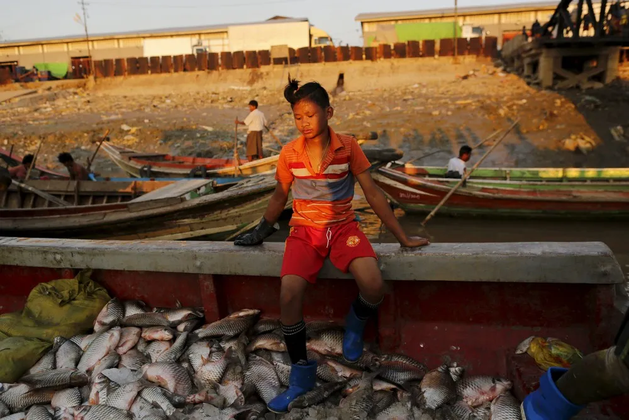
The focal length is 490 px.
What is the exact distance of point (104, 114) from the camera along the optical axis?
72.3 feet

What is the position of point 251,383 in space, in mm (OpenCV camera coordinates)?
(-363, 1003, 2869)

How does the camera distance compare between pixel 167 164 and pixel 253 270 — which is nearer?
pixel 253 270

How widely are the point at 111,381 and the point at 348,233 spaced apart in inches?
65.4

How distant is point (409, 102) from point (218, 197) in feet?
46.0

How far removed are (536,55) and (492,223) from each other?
11779 mm

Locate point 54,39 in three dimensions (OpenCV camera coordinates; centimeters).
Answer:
(-1868, -1225, 3553)

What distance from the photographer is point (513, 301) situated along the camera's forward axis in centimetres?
287

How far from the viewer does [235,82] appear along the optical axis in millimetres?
26406

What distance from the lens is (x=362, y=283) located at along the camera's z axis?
2613 millimetres

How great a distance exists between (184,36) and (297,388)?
33.9 meters

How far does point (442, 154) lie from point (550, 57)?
6.39 m

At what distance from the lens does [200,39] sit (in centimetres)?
3272

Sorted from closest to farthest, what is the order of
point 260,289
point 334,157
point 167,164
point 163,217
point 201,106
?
point 334,157 < point 260,289 < point 163,217 < point 167,164 < point 201,106

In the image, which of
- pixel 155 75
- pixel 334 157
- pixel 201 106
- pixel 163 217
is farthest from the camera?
pixel 155 75

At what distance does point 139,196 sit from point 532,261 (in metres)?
6.12

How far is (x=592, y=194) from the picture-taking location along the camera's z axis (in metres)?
8.73

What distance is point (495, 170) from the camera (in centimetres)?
1017

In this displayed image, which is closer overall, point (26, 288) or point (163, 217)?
point (26, 288)

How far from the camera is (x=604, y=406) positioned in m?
2.39

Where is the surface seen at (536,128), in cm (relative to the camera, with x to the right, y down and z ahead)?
(676, -247, 1504)

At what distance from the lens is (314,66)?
25.4m

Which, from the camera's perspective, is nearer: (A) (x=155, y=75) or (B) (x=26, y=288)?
(B) (x=26, y=288)
